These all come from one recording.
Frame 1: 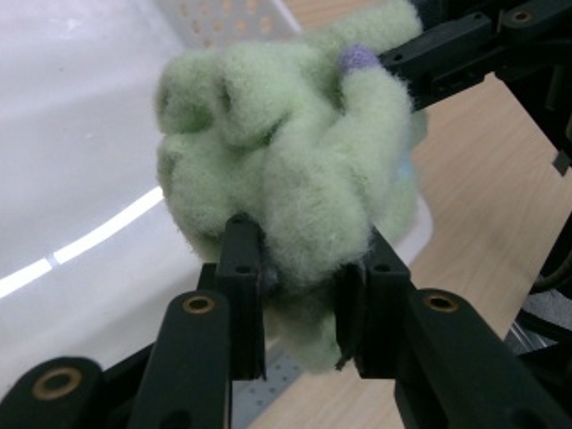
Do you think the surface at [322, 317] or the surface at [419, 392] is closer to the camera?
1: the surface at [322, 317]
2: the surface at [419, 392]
2: the surface at [419, 392]
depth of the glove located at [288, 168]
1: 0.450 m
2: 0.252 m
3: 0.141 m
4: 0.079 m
4: 0.079 m
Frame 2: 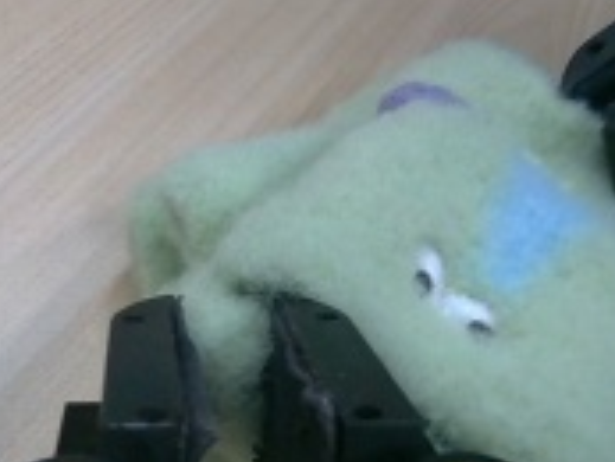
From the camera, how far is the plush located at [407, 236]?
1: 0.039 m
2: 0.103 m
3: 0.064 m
2: 0.103 m
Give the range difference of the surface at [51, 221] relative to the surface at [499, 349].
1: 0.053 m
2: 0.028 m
1: 0.053 m
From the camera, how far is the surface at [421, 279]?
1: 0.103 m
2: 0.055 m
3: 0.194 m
1: 0.103 m
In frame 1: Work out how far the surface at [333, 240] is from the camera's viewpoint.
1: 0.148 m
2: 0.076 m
2: 0.076 m
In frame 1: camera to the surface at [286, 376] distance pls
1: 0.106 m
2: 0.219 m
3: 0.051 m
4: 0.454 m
2: 0.219 m
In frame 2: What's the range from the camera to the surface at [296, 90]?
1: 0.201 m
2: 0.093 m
1: 0.201 m
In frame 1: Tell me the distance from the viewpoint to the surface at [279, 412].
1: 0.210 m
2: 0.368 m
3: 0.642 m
1: 0.210 m
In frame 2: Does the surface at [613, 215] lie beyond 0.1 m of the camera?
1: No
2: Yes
2: Yes
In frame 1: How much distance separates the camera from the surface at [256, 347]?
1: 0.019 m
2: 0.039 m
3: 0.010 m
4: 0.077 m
4: 0.077 m
